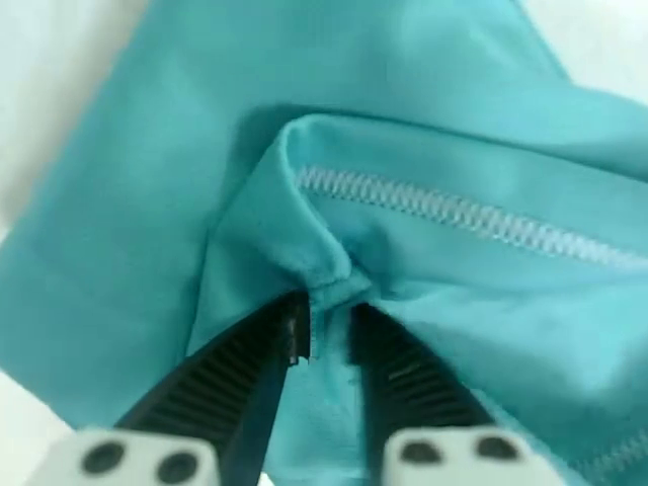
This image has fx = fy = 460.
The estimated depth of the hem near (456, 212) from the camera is 0.11 metres.
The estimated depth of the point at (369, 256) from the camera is 0.12 metres.
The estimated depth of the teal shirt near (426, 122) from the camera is 0.11 metres.
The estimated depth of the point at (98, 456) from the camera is 0.07 metres.
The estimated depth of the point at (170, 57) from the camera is 0.11 metres.
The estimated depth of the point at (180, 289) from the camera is 0.14 metres.
